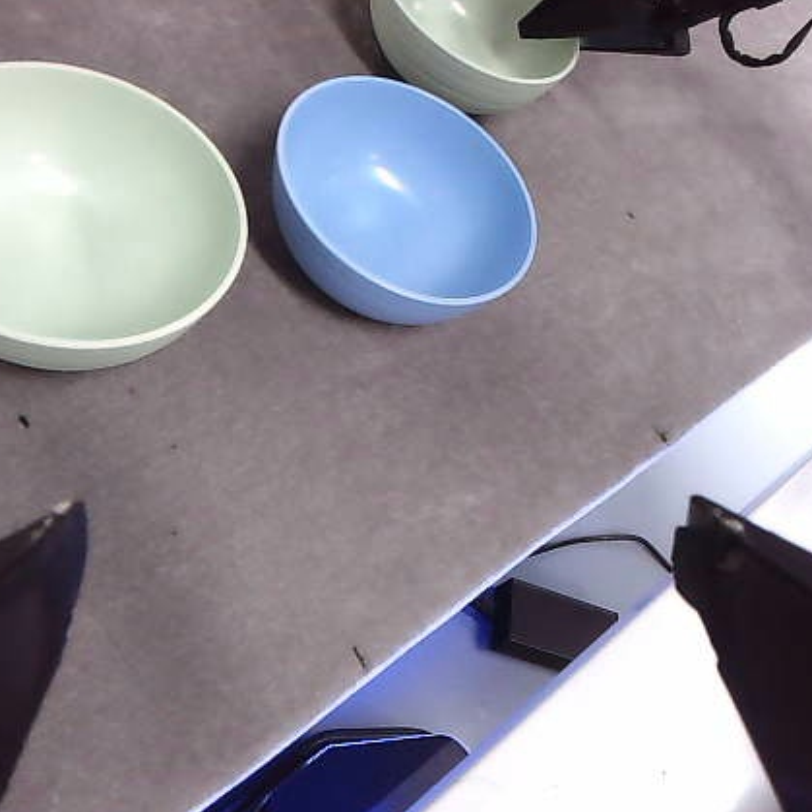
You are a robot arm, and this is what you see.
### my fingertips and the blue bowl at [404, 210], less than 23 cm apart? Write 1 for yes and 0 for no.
0

